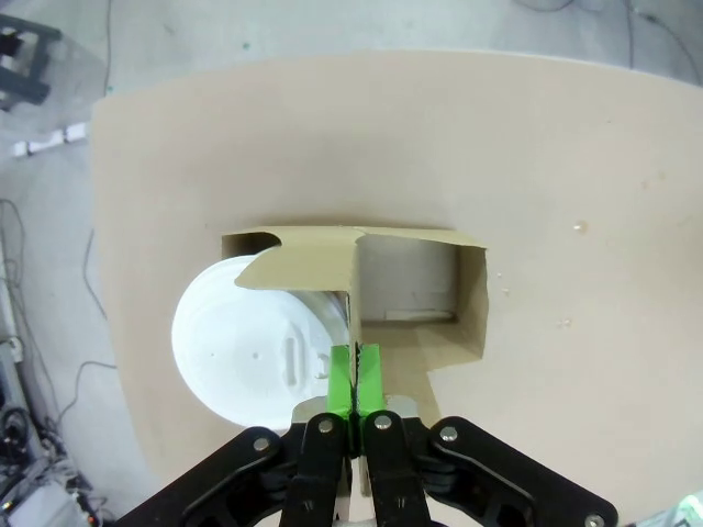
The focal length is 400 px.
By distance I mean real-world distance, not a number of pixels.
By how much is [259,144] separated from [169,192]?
9.9 centimetres

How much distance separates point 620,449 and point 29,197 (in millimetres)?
1951

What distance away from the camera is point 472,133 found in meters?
0.335

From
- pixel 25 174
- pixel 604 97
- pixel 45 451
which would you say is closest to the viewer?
pixel 604 97

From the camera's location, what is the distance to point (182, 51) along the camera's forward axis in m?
1.149

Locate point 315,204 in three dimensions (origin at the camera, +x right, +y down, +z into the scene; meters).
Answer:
(-0.031, -0.057, 0.349)

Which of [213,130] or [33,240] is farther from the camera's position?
[33,240]

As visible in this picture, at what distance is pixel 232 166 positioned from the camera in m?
0.344

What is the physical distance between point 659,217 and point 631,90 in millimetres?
142

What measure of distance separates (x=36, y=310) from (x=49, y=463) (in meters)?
0.773

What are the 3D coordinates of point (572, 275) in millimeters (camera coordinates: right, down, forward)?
(220, 6, 354)

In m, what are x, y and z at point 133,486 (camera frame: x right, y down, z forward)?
(-0.984, 0.984, 1.422)

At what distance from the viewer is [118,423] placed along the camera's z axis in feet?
4.506

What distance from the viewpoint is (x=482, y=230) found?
1.146 feet

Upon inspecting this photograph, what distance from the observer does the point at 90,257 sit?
127.3 centimetres

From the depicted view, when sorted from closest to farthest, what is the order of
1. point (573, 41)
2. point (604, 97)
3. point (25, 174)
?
point (604, 97) < point (573, 41) < point (25, 174)

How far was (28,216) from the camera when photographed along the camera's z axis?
1.254 m

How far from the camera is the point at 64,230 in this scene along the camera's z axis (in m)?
1.258

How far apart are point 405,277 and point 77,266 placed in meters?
1.434

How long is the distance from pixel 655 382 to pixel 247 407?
0.463 m

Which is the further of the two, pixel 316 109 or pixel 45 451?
pixel 45 451

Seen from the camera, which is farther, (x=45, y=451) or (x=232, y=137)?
(x=45, y=451)

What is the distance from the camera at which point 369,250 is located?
35.4 centimetres
